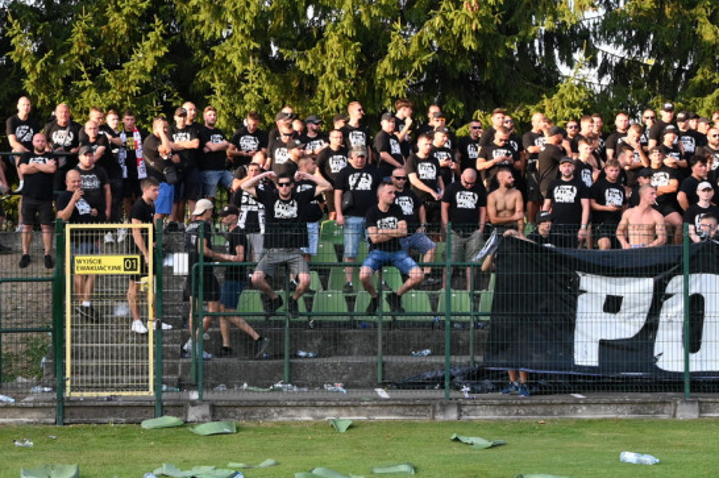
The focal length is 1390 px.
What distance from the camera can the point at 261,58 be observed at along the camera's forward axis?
26969 millimetres

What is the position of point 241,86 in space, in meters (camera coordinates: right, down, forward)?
(-2.23, -2.90, 26.33)

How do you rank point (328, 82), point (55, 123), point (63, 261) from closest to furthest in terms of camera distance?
point (63, 261), point (55, 123), point (328, 82)

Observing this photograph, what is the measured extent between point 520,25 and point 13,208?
10537 millimetres

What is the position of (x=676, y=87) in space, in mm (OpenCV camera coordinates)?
(6708, -3209, 29562)

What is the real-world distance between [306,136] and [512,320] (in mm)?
5171

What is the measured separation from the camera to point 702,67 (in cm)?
2824

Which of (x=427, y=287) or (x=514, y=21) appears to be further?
(x=514, y=21)

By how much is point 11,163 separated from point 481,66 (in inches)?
366

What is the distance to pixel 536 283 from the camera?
15024 mm

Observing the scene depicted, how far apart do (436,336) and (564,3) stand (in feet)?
43.5

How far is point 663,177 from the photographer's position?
17645mm

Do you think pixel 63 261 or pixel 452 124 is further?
pixel 452 124

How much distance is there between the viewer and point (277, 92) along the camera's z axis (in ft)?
85.7

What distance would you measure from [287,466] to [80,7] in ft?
59.9

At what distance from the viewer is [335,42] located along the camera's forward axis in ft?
85.3

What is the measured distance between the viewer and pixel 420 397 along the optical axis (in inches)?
580

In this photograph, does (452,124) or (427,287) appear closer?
(427,287)

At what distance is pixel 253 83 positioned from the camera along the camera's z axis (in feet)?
85.8

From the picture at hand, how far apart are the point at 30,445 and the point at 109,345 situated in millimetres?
1883

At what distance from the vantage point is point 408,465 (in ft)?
36.2

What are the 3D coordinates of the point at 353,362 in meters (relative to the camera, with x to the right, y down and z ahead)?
(-0.07, 1.38, 15.57)

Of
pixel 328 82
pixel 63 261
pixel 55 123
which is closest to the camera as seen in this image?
pixel 63 261
